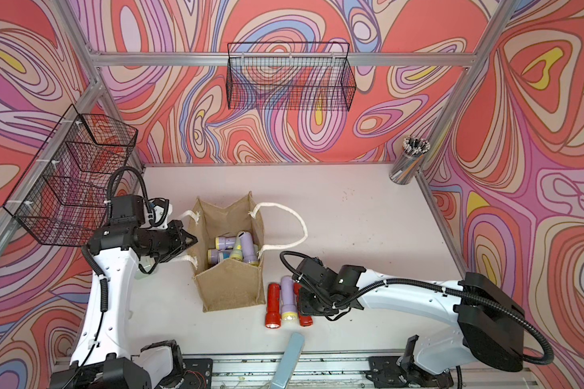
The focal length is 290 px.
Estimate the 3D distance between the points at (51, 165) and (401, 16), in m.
1.021
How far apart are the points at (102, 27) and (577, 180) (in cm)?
124.7
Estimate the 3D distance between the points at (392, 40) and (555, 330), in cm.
85.8
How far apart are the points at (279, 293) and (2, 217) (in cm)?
68.9
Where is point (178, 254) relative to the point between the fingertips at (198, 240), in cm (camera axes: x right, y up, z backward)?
-3.0, -2.3, 6.8
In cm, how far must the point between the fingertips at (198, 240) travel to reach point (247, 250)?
15.7
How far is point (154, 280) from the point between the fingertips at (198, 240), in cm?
27.8
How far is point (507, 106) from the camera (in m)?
0.809
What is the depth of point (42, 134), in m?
0.730
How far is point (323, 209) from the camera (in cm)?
108.3
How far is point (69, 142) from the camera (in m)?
0.769
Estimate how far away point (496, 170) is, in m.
0.852
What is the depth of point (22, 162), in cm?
66.0
